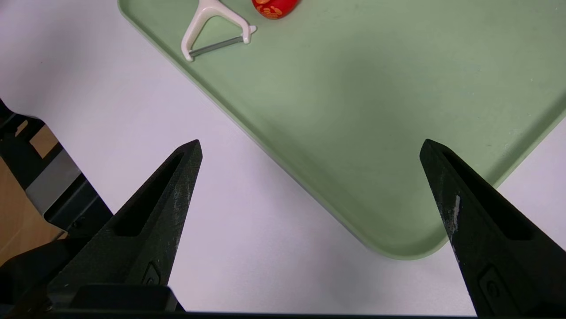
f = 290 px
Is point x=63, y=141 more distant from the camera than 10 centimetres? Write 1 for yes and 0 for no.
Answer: 1
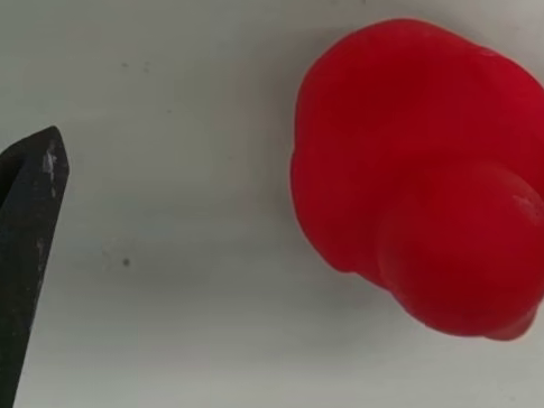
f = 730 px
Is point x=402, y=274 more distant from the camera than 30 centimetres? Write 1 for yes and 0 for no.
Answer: 0
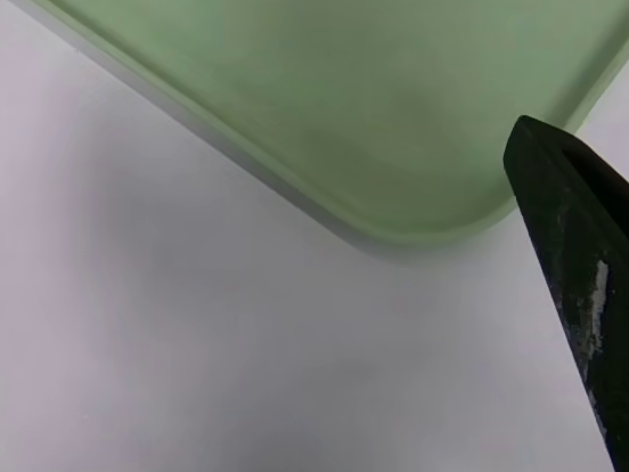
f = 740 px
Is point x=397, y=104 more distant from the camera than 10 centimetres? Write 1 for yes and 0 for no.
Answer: 1
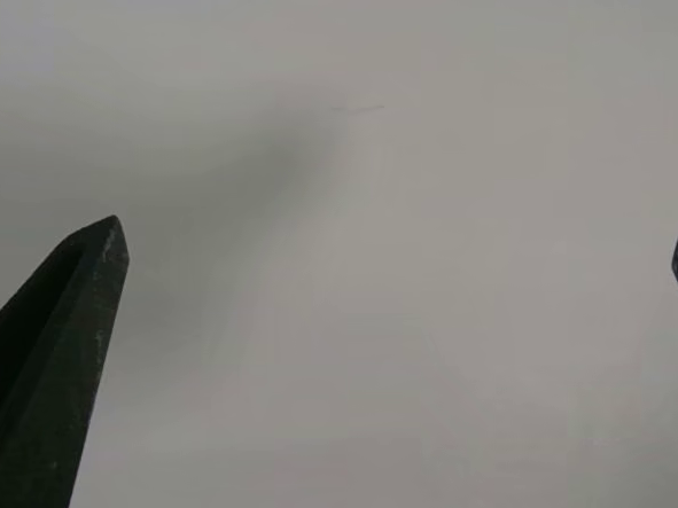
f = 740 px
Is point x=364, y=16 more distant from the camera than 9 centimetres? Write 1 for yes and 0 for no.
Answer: 1
